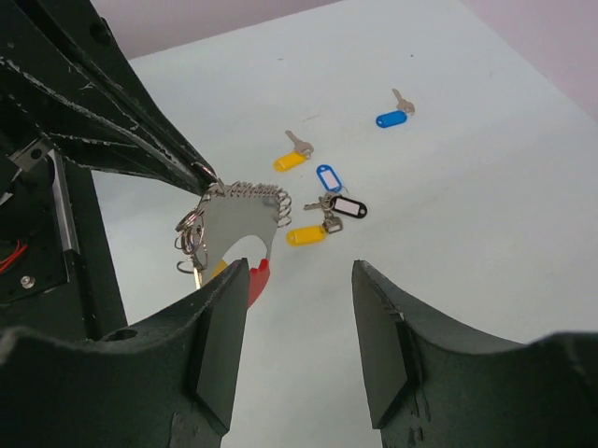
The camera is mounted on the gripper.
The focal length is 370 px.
The forward distance from the fingertips along the gripper's pointing direction to the yellow key at column 306, row 235 is 18.9 cm.
Relative to the jaws, the side-to-side position of the blue-tagged key at column 324, row 172 is 3.0 cm to the right.
The forward distance from the fingertips along the gripper's pointing direction to the yellow tag at column 293, row 159 is 30.4 cm.
